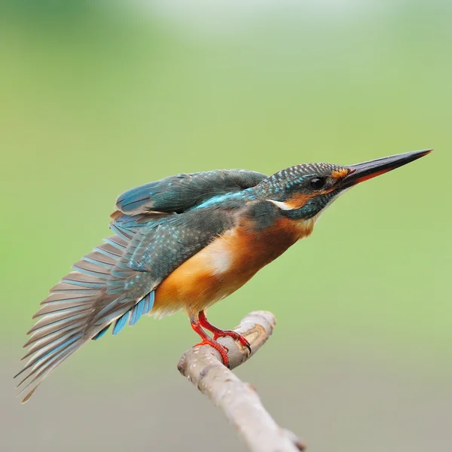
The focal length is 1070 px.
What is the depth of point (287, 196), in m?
0.424
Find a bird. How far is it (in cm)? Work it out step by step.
Location: (187, 251)
Opposite edges: (24, 345), (431, 149)
Size in pixels = √((431 - 24)² + (345 - 149)²) = 452 px
True size ≈ 18.0 cm
Distance = focal length × true size / size in pixels = 1070 × 18.0 / 452 = 42.6 cm
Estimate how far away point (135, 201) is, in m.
0.449
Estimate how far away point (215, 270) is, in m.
0.423
